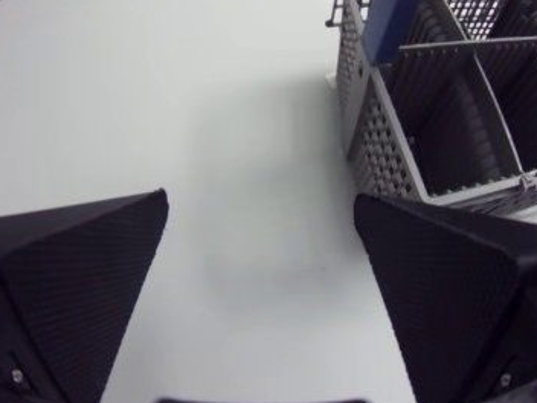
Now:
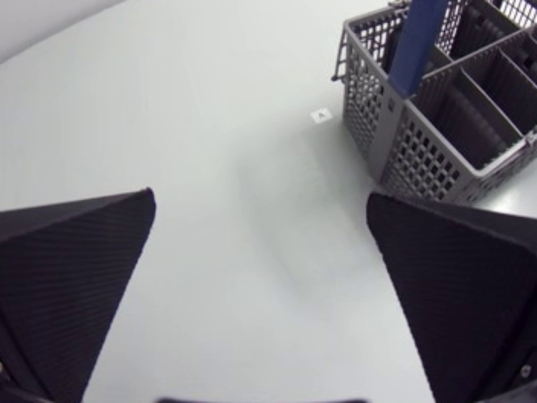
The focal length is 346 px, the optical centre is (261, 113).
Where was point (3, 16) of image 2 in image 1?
out of view
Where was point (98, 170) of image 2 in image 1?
[76, 133]
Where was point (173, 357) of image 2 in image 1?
[156, 359]
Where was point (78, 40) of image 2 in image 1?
out of view
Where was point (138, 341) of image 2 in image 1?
hidden
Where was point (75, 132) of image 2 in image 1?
[53, 88]
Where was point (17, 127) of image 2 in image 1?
out of view
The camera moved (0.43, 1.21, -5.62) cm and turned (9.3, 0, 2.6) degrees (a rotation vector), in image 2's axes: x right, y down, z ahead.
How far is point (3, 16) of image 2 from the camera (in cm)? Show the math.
In image 1: out of view, so can't triangulate
Depth ≈ 46.2 cm
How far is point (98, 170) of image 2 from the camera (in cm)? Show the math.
In image 1: (76, 133)
Lens distortion: too large to triangulate
Depth ≈ 33.5 cm
